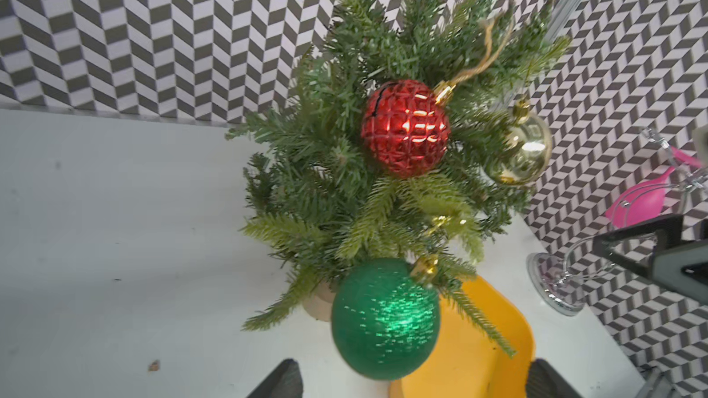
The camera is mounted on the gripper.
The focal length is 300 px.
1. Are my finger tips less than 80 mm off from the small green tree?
No.
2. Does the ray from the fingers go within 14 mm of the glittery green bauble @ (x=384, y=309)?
No.
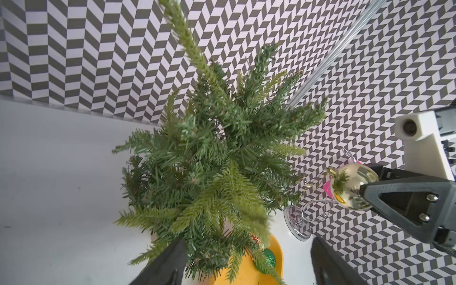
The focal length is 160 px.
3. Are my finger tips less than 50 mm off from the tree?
No.
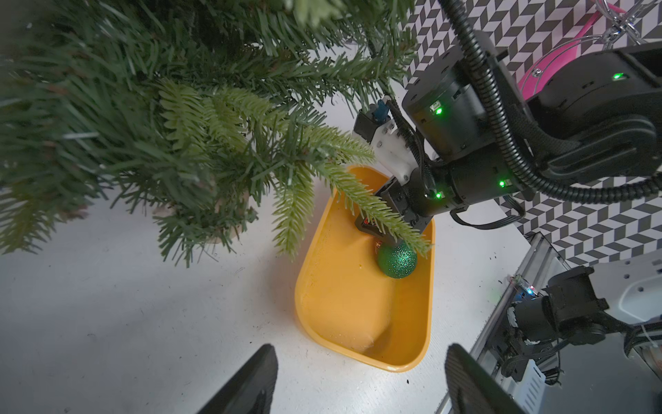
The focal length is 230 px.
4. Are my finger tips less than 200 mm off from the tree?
Yes.
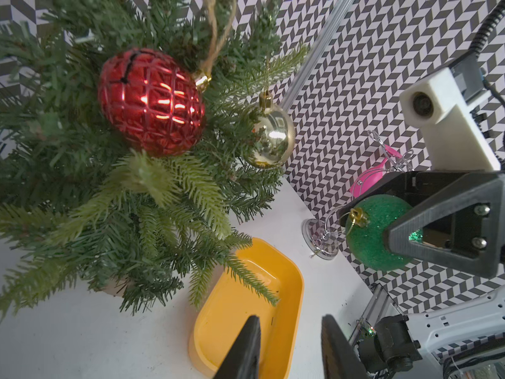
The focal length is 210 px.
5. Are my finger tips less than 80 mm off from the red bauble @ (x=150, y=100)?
No.
